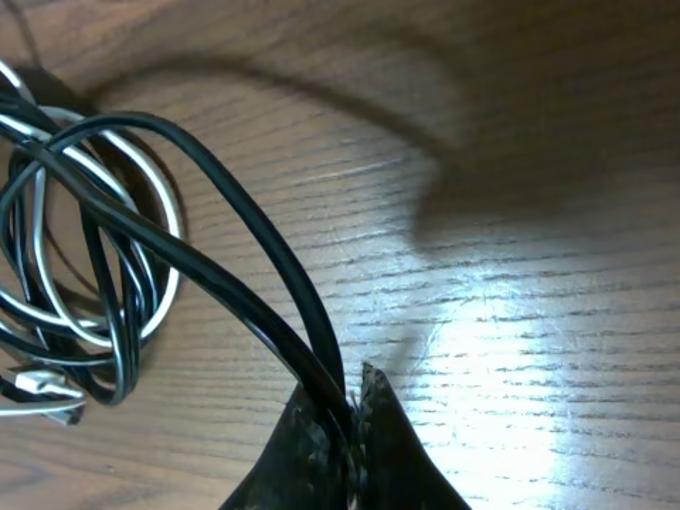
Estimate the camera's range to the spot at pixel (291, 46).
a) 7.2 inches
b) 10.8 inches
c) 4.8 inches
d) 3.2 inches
c
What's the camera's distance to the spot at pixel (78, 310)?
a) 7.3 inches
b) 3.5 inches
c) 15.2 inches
a
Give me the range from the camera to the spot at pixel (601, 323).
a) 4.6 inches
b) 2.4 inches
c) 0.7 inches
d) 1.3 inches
a
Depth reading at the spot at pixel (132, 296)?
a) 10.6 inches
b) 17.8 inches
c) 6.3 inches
c
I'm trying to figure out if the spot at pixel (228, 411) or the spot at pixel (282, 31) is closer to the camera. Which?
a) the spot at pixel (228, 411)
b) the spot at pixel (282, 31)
b
